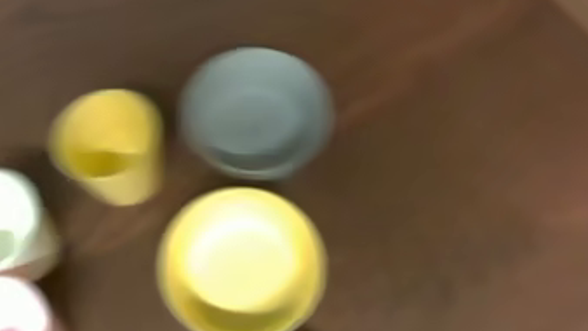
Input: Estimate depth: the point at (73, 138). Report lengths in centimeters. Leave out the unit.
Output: 43.4
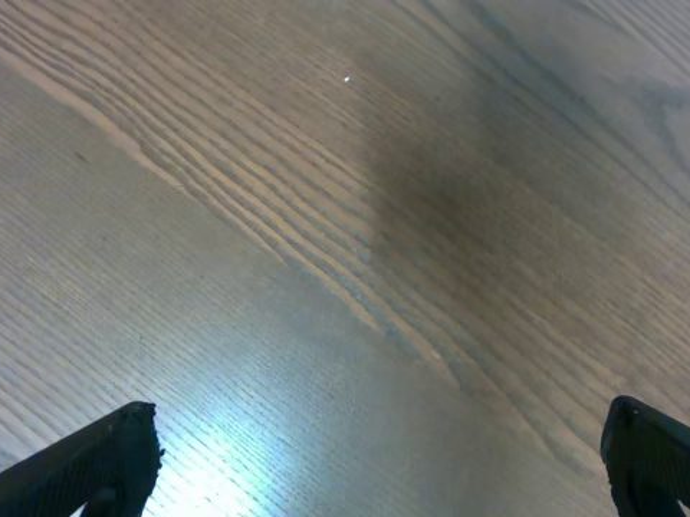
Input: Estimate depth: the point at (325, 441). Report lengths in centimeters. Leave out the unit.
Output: 29.3
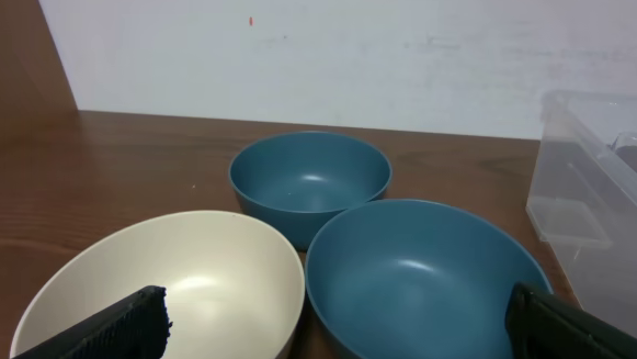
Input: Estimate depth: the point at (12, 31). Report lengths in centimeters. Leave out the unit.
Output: 54.4
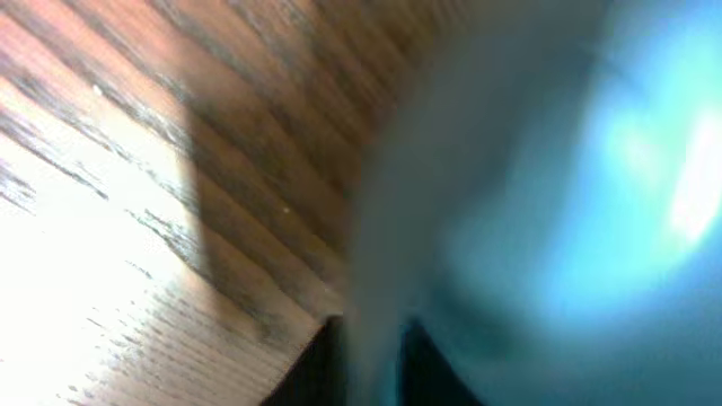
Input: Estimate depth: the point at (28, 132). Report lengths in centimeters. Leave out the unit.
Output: 7.6
